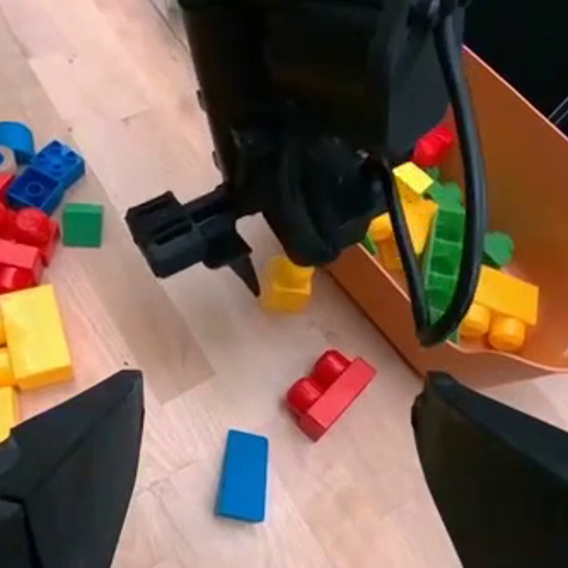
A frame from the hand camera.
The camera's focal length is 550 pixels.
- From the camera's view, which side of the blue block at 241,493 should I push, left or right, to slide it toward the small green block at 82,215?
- Right
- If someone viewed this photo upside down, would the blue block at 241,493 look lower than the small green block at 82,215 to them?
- No
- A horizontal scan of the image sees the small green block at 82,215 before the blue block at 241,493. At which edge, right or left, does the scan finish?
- Right
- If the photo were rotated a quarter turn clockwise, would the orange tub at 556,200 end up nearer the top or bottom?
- Bottom
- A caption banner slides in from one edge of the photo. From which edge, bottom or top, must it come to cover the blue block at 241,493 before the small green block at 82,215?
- Bottom
